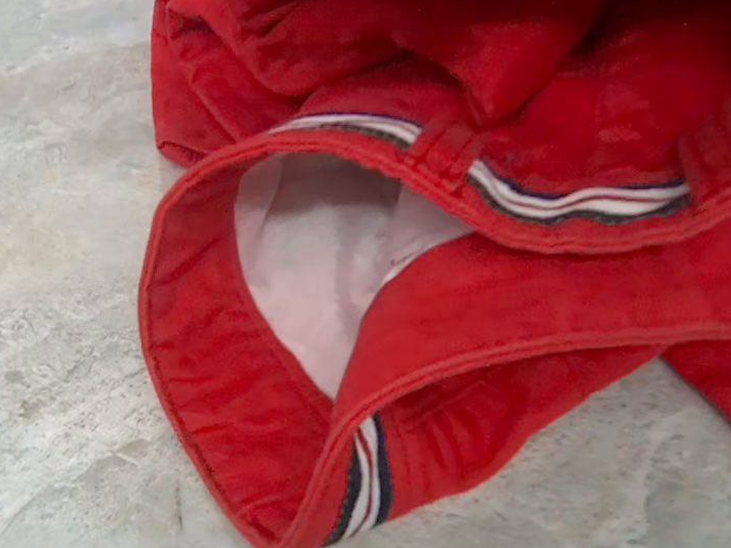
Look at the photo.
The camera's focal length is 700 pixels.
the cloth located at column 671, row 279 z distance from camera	15.5 centimeters.
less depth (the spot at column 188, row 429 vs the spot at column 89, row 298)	The spot at column 188, row 429.
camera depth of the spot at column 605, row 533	17.9 centimeters.
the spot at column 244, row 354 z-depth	19.0 centimeters.
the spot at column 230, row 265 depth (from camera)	19.4 centimeters.
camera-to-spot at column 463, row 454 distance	17.5 centimeters.
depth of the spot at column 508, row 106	17.9 centimeters.
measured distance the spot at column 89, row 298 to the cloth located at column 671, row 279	16.1 centimeters.
